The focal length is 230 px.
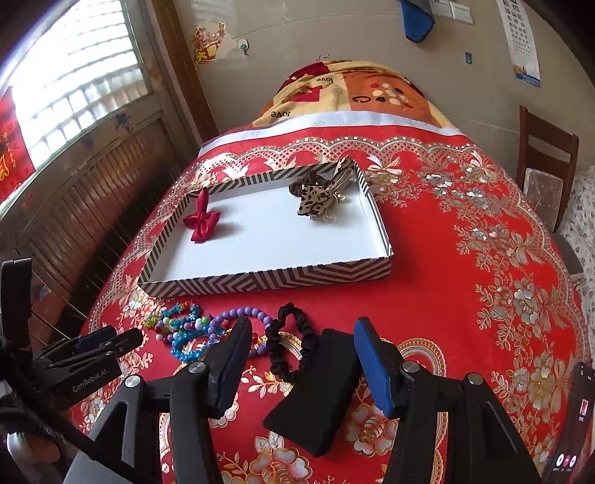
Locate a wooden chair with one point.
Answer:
[547, 168]

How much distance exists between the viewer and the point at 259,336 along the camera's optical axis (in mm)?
230

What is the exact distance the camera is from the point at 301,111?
1.626ft

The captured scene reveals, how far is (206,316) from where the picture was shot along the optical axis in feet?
0.783

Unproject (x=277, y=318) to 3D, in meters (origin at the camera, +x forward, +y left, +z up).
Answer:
(0.239, 0.023, -0.058)

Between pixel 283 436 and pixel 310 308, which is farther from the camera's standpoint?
pixel 310 308

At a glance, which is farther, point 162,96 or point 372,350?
point 162,96

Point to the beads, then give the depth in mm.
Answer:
(186,328), 235 mm

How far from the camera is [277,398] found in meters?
0.185

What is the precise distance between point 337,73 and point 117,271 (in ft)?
2.740

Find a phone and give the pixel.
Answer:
[580, 410]

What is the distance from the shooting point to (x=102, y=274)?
437 millimetres

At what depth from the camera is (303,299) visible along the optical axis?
25.0 cm

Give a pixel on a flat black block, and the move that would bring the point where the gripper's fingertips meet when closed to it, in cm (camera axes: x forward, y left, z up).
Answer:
[320,387], offset (2.9, -1.5, -5.8)

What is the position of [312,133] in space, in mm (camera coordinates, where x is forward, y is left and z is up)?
(457, -30, 295)

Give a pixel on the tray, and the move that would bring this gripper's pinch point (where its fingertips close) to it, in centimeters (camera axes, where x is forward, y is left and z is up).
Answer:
(268, 279), offset (11.5, 3.4, 2.0)

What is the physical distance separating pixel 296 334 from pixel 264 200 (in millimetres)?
251

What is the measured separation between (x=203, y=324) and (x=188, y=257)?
0.141 m

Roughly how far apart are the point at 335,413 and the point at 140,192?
0.738 metres

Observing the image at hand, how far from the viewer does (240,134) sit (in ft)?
1.718

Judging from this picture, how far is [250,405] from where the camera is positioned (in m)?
0.184
